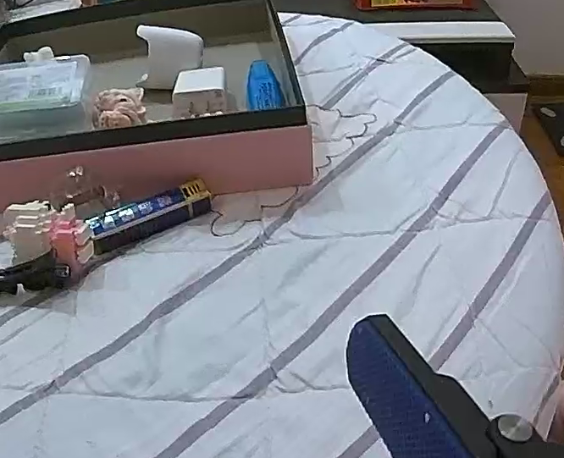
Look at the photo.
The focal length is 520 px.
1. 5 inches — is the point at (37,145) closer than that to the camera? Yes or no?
no
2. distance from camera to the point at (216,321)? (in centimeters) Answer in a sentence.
In this image, the depth of the point at (216,321) is roughly 27.4 centimeters.
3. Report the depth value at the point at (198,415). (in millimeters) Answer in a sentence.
Measured from the camera, the point at (198,415) is 234 millimeters away.
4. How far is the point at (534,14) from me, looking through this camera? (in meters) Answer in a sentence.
In this image, the depth of the point at (534,14) is roughly 1.474 meters.
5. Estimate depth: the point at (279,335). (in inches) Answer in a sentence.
From where the picture was taken, the point at (279,335) is about 10.5 inches away.
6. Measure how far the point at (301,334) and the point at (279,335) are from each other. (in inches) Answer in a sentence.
The direct distance between the point at (301,334) and the point at (279,335) works out to 0.4 inches.
